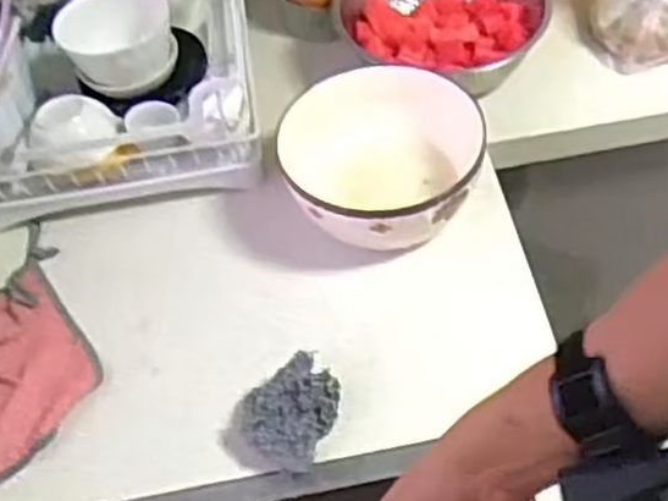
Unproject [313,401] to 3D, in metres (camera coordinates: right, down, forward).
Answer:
(-0.016, 0.123, 0.737)

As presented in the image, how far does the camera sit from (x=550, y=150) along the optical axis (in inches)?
39.27

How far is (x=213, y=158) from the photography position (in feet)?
3.07

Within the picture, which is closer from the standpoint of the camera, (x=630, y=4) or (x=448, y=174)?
(x=448, y=174)

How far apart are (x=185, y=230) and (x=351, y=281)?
185 millimetres

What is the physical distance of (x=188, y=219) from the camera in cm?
95.4

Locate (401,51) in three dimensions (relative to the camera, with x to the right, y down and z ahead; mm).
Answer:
(79, -231, 1049)

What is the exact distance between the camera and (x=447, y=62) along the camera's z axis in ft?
3.37

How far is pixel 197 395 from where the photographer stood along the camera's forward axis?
0.81 metres

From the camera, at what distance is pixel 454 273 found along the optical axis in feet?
2.90

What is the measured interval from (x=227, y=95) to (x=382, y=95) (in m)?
0.16

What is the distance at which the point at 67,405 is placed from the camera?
0.82 m

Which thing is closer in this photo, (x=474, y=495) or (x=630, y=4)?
(x=474, y=495)

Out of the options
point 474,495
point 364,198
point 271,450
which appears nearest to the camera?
point 474,495

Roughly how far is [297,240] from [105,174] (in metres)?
0.21

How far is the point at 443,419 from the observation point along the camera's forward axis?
0.78m

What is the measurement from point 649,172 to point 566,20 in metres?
0.21

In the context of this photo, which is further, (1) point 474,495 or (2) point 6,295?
(2) point 6,295

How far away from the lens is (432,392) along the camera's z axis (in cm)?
79.2

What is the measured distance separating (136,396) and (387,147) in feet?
1.14

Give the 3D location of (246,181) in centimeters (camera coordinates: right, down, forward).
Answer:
(-9.1, -7.2, 95.6)

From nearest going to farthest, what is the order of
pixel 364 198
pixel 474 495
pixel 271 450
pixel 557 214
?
pixel 474 495 < pixel 271 450 < pixel 364 198 < pixel 557 214

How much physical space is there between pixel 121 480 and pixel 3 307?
232mm
